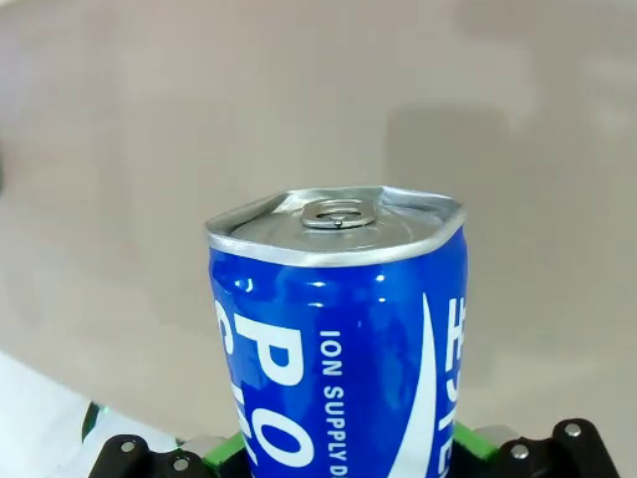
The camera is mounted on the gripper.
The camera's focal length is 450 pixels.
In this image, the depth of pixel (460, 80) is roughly 17.3cm.
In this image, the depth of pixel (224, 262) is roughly 8.3cm.
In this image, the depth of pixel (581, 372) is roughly 19.9cm.
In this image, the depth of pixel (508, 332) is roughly 20.7cm.
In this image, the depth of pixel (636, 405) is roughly 19.3cm.
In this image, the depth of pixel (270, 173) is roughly 22.2cm.
